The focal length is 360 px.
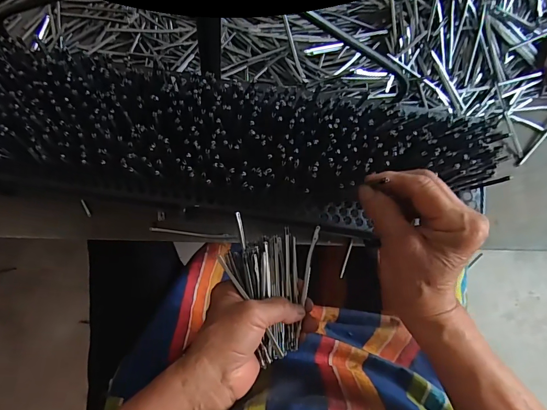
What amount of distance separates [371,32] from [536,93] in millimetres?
228

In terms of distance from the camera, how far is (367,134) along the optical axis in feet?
1.149

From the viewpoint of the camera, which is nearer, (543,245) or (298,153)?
(298,153)

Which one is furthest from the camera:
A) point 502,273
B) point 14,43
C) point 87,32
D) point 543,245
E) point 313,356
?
point 502,273

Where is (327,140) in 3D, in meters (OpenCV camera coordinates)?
(0.047, -0.060, 0.343)

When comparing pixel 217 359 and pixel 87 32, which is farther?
pixel 87 32

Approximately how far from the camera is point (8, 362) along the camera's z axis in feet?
2.816

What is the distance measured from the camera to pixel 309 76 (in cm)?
46.5

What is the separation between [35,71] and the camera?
314 millimetres

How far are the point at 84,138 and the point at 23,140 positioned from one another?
0.188 ft

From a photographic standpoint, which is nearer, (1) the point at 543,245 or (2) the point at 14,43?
(2) the point at 14,43

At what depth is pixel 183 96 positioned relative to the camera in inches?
12.98

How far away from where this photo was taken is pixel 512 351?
105.5 cm

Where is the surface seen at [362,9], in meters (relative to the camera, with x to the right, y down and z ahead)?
(0.115, -0.261, 0.504)

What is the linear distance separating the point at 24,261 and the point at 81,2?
0.715 meters

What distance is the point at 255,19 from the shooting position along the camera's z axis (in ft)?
1.566

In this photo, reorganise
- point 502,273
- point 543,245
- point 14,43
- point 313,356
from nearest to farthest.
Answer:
point 14,43 < point 313,356 < point 543,245 < point 502,273

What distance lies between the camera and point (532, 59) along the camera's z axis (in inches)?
20.25

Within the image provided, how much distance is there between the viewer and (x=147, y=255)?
0.508 m

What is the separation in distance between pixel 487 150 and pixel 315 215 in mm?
171

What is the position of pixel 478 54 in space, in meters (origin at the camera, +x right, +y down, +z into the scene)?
(0.259, -0.194, 0.504)

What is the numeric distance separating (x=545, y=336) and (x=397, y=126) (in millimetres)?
1031

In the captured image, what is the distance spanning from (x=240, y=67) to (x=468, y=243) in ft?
1.069
